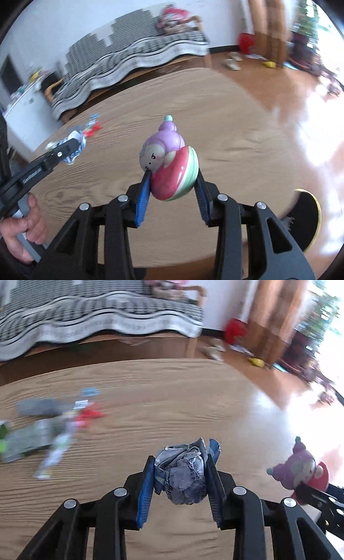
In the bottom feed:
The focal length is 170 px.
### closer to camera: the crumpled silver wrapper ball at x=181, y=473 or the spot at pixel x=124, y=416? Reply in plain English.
The crumpled silver wrapper ball at x=181, y=473 and the spot at pixel x=124, y=416 differ in depth, and the closer of them is the crumpled silver wrapper ball at x=181, y=473.

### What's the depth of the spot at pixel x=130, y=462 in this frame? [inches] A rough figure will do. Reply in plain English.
The distance from the camera to the spot at pixel x=130, y=462 is 9 in.

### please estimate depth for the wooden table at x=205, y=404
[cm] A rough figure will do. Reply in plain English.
The wooden table at x=205, y=404 lies at roughly 35 cm from the camera.

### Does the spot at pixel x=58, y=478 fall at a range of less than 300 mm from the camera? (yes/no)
yes

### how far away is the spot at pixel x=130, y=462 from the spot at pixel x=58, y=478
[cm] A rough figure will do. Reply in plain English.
The distance of the spot at pixel x=58, y=478 from the spot at pixel x=130, y=462 is about 11 cm.

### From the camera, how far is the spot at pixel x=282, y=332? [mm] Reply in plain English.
The spot at pixel x=282, y=332 has a depth from the camera of 1380 mm.

